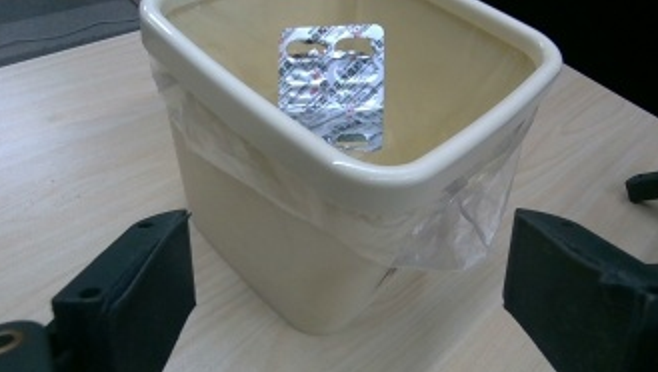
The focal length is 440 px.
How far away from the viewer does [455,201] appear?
20.5 centimetres

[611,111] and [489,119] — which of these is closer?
[489,119]

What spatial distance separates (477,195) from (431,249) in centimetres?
4.2

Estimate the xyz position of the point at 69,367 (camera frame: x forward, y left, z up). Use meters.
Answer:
(0.062, 0.039, -0.027)

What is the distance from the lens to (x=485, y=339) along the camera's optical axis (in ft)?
0.901

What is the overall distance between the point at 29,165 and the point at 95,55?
14.2 cm

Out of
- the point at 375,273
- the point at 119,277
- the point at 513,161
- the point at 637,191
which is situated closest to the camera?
the point at 119,277

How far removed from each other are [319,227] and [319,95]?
0.097m

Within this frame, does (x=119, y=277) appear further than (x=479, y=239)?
No

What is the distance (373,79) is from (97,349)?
0.660 ft

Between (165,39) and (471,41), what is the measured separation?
6.45 inches

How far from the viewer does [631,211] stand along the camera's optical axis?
378 millimetres

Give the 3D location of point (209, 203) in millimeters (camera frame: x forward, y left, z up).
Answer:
(245, 68, -10)

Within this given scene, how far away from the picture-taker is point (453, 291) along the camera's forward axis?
29.4 cm

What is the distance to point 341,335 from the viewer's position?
0.852ft

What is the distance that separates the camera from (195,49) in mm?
173

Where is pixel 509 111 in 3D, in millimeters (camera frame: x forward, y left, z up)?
(177, -72, 30)

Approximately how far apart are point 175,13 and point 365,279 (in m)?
0.156

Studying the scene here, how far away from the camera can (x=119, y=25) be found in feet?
5.145

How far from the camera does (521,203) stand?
0.362 meters

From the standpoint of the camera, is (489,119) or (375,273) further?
(375,273)

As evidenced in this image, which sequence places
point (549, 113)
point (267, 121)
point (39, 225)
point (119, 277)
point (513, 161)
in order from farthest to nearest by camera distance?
point (549, 113)
point (39, 225)
point (513, 161)
point (267, 121)
point (119, 277)

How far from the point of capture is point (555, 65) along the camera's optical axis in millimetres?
208
